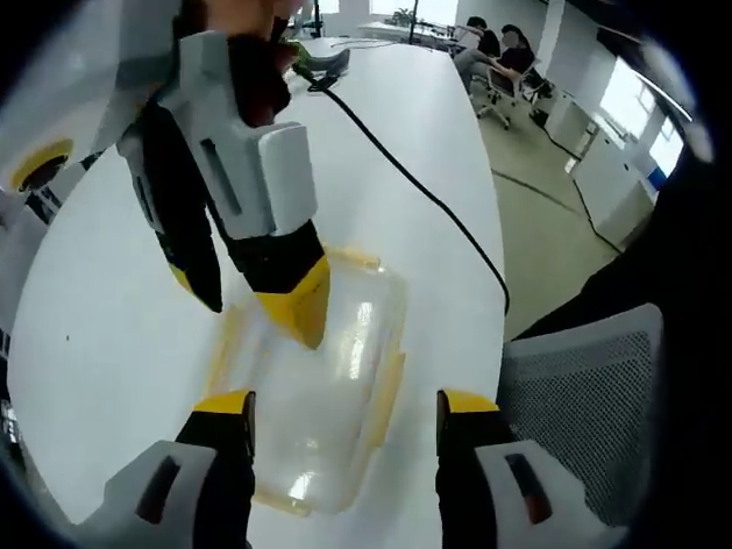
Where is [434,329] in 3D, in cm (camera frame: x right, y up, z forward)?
(6.6, -5.3, 22.6)

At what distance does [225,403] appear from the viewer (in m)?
0.081

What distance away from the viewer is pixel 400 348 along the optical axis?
21.6 cm

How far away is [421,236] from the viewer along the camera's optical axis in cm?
27.5

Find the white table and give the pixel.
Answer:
(96, 343)

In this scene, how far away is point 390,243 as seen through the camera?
0.876 ft

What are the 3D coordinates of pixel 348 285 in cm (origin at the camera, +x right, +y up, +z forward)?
(-1.7, -1.1, 24.1)

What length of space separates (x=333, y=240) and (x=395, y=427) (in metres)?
0.197

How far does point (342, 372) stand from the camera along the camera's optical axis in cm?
20.2

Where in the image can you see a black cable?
(424, 192)

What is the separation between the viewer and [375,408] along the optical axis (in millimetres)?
188

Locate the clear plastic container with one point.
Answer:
(329,385)

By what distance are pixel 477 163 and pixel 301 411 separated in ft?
1.415

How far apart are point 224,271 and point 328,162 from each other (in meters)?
0.208

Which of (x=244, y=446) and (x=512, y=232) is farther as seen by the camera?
(x=512, y=232)

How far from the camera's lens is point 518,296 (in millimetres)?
1171

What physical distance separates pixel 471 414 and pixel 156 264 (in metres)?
0.356

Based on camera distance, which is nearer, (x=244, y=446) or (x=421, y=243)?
(x=244, y=446)

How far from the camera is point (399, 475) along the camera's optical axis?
15.9 centimetres

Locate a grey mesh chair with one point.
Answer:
(575, 391)

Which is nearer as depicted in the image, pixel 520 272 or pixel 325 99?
pixel 325 99
